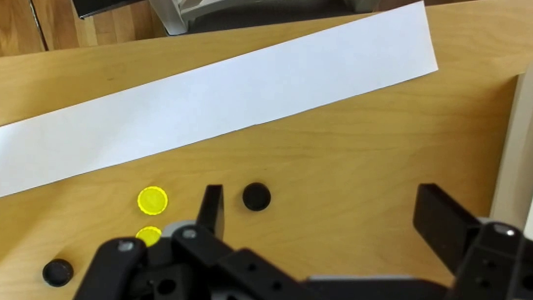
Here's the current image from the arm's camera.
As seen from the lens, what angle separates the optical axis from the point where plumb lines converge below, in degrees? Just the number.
10
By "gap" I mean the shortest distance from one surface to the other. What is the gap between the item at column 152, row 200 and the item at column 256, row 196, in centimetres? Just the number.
8.5
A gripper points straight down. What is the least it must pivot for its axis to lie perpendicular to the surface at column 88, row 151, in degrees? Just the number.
0
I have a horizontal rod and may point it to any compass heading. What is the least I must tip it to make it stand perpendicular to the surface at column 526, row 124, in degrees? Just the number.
2
